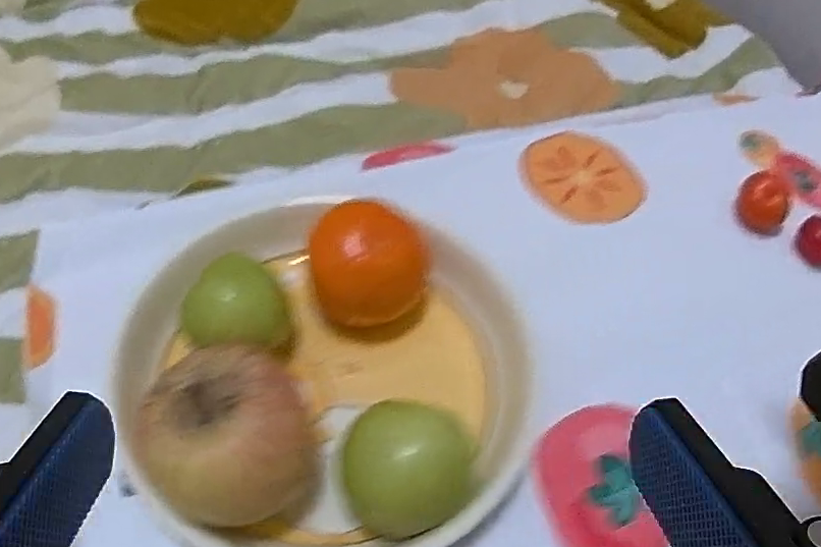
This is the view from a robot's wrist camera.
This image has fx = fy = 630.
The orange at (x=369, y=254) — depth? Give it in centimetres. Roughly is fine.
29 cm

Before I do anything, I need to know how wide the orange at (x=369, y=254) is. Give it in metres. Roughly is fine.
0.06 m

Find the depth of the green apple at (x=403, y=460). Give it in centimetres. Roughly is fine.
22 cm

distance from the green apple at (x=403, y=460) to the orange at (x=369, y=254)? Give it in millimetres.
102 mm

